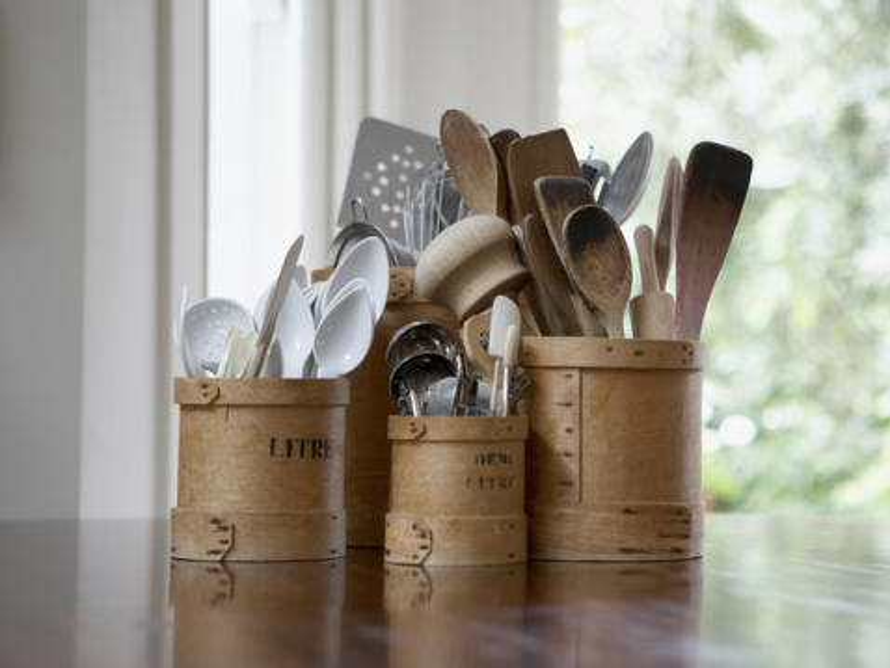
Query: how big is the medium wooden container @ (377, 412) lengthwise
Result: around 0.6 feet
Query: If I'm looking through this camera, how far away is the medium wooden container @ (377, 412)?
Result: around 4.2 feet
